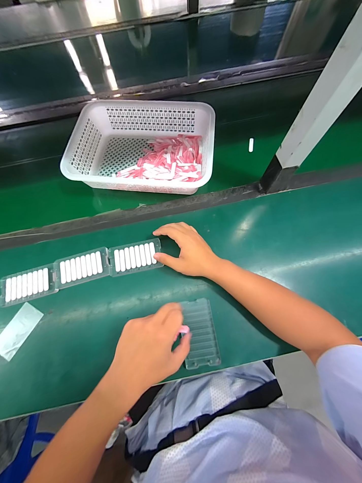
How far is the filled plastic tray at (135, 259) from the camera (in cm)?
41.4
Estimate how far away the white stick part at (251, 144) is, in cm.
52.5
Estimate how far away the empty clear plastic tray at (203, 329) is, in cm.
36.2
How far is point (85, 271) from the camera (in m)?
0.41
